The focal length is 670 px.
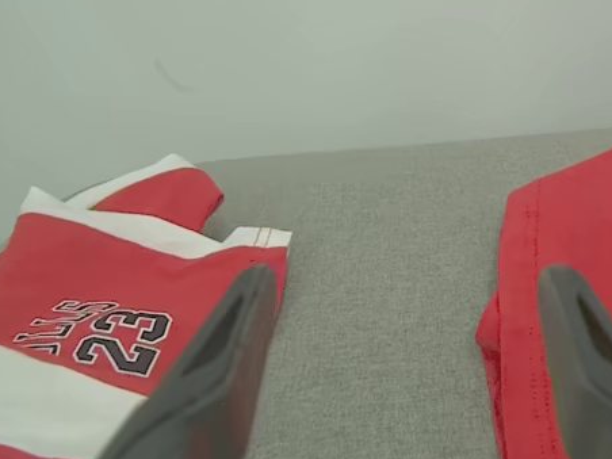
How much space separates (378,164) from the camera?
1.432 feet

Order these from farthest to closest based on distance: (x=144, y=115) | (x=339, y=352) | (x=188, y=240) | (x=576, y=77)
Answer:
(x=144, y=115)
(x=576, y=77)
(x=188, y=240)
(x=339, y=352)

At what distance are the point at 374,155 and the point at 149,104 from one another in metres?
0.279

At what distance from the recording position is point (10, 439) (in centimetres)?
24.7

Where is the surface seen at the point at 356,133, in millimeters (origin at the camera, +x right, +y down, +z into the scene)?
(49, -92, 630)

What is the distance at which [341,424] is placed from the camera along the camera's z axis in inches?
10.01

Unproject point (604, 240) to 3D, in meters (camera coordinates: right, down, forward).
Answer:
(0.127, 0.005, 0.268)

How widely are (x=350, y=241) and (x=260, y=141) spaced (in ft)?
1.038

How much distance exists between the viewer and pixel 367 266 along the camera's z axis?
0.332 metres

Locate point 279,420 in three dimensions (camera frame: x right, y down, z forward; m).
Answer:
(-0.010, 0.074, 0.264)

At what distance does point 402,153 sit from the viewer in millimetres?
447

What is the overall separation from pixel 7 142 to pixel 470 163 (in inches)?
18.71

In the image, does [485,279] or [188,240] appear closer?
[485,279]

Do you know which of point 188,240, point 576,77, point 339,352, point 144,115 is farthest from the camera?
point 144,115

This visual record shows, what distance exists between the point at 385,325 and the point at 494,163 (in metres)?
0.168

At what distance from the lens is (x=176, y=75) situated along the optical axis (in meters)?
0.623

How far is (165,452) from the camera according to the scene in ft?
0.241

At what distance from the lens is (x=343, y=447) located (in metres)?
0.246

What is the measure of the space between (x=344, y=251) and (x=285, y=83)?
0.307 m

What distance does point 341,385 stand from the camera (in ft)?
0.884

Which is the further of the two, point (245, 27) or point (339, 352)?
point (245, 27)

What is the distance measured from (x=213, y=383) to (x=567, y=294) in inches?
2.01

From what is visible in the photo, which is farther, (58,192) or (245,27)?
(58,192)
